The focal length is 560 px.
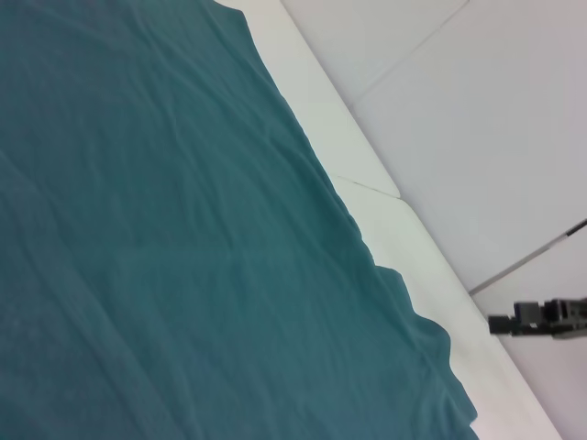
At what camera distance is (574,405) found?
0.75 metres

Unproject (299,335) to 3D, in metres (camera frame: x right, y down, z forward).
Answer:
(0.009, 0.083, 0.410)

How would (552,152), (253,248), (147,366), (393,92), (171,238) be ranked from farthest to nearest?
(393,92)
(552,152)
(253,248)
(171,238)
(147,366)

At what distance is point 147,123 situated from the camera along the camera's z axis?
1.413ft

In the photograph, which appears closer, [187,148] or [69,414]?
[69,414]

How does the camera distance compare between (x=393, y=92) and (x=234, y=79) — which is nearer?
(x=234, y=79)

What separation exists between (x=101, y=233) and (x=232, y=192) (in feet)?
0.53

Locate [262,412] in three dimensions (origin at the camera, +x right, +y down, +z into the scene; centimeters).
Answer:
(-1.5, 11.2, 33.0)

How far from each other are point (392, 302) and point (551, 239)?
1.167 ft

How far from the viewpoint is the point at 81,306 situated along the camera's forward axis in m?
0.28

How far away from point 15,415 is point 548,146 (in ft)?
2.47

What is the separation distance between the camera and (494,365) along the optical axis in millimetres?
721

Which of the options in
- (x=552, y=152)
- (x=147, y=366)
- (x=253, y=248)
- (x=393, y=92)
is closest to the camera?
(x=147, y=366)

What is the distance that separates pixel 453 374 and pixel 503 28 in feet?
1.74

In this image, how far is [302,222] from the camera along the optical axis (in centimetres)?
53.2

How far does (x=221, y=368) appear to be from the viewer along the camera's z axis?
327 mm

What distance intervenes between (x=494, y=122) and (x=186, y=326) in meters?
0.65

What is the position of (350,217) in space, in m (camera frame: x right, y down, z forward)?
(0.068, -0.007, 0.602)

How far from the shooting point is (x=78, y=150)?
34.9 centimetres

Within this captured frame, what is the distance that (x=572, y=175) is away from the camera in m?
0.76

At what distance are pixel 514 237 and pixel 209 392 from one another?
621 millimetres

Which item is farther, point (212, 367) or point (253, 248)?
point (253, 248)

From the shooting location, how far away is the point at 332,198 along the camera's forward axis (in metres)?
0.61
